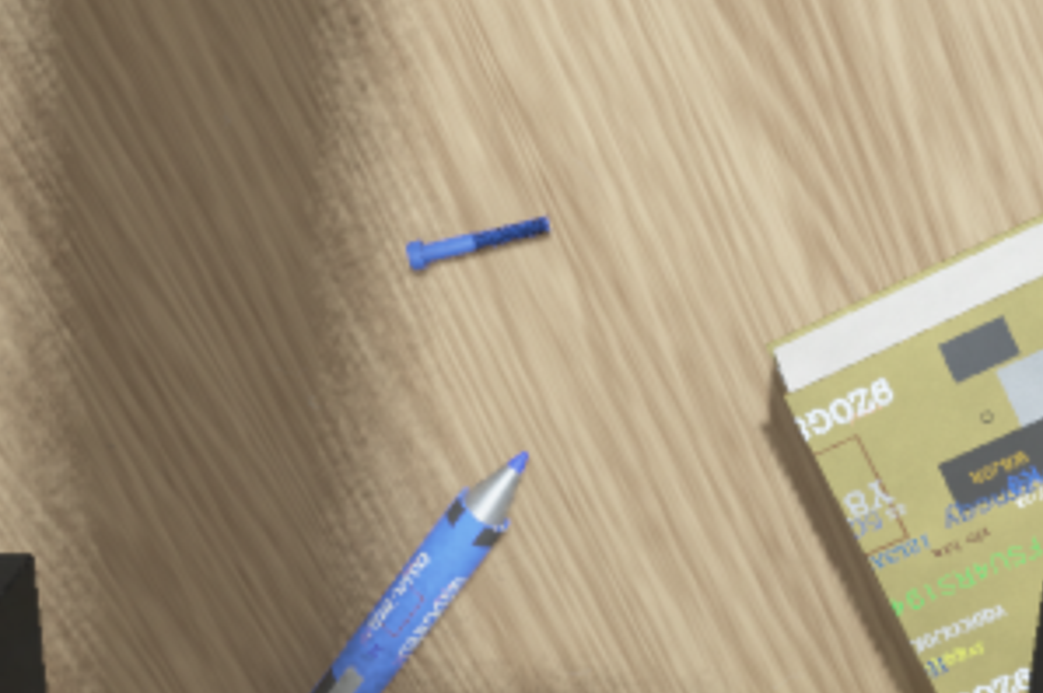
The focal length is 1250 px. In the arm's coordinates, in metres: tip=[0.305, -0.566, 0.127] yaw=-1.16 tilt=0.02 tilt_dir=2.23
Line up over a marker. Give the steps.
Marker: at (383, 642)
Going straight down, the gripper lands at: (572, 149)
Offset right in the image ≈ -0.048 m
Offset up in the image ≈ -0.138 m
Image right, in the arm's axes = (cos(yaw), sin(yaw)) = (cos(-1.16), sin(-1.16)) = (0.399, -0.917)
Image up, in the arm's axes = (-sin(yaw), cos(yaw)) = (0.917, 0.399)
Move = offset right × image right + offset up × image up = -0.048 × (0.399, -0.917) + (-0.138) × (0.917, 0.399) = (-0.146, -0.011) m
Goal = tip + move = (0.305, -0.566) + (-0.146, -0.011) = (0.159, -0.577) m
Length of the move = √((-0.146)² + (-0.011)²) = 0.146 m
Already lined up (within 0.02 m)? 0.146 ≥ 0.02, so no
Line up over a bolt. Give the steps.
Bolt: at (474, 243)
Going straight down, the gripper lands at: (572, 149)
Offset right in the image ≈ -0.025 m
Offset up in the image ≈ -0.024 m
Image right, in the arm's axes = (cos(yaw), sin(yaw)) = (cos(-1.16), sin(-1.16)) = (0.399, -0.917)
Image up, in the arm's axes = (-sin(yaw), cos(yaw)) = (0.917, 0.399)
Move = offset right × image right + offset up × image up = -0.025 × (0.399, -0.917) + (-0.024) × (0.917, 0.399) = (-0.032, 0.013) m
Goal = tip + move = (0.305, -0.566) + (-0.032, 0.013) = (0.273, -0.553) m
Length of the move = √((-0.032)² + 0.013²) = 0.035 m
Already lined up (within 0.02 m)? 0.035 ≥ 0.02, so no
